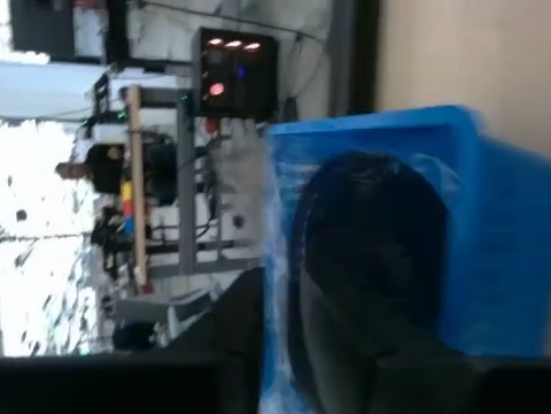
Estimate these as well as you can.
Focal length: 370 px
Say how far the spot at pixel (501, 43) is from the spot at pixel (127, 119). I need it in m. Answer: 2.97 meters.
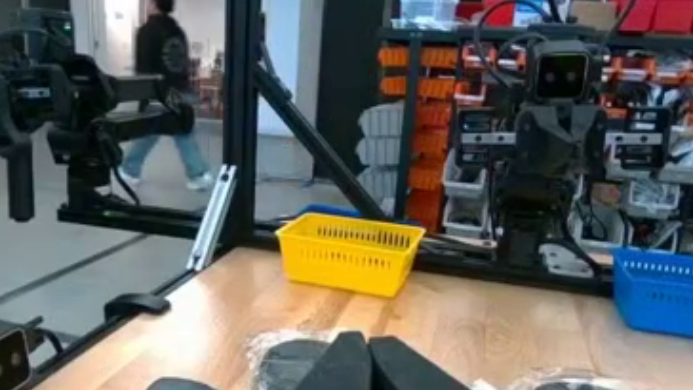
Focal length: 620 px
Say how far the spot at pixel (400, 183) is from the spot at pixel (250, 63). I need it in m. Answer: 2.01 meters.
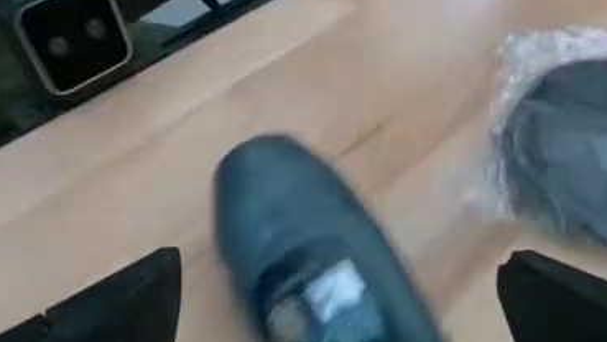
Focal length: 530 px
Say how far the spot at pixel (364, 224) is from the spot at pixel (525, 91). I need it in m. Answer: 0.12 meters.
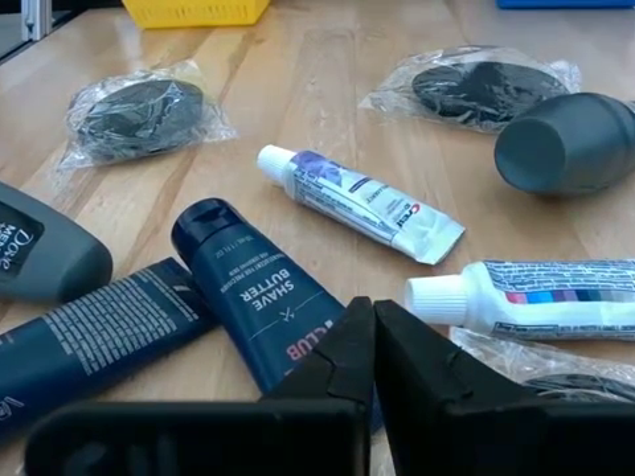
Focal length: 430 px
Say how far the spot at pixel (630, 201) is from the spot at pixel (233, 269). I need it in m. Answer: 0.18 meters.
